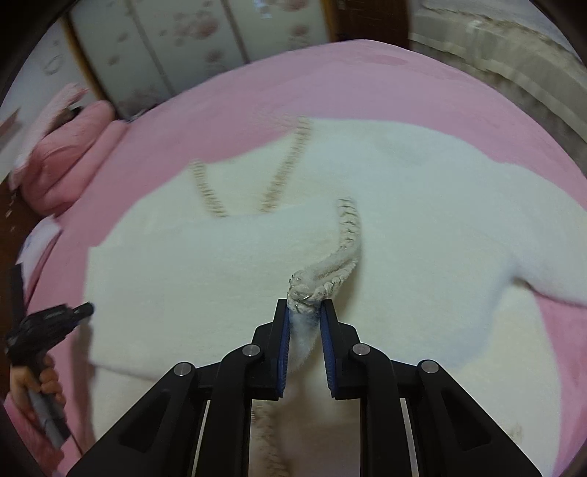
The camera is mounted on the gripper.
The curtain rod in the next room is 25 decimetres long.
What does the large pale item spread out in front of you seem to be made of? It seems to be made of soft fabric.
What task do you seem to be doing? I seem to be handling or folding a white cloth item laid out on a pink surface.
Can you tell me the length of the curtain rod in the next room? 25 decimetres
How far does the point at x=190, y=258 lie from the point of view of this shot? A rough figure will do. 29 cm
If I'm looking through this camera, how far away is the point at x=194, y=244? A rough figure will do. 30 cm
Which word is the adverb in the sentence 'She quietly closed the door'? Quietly
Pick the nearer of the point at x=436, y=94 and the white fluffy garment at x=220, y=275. the white fluffy garment at x=220, y=275
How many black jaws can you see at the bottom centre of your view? Two
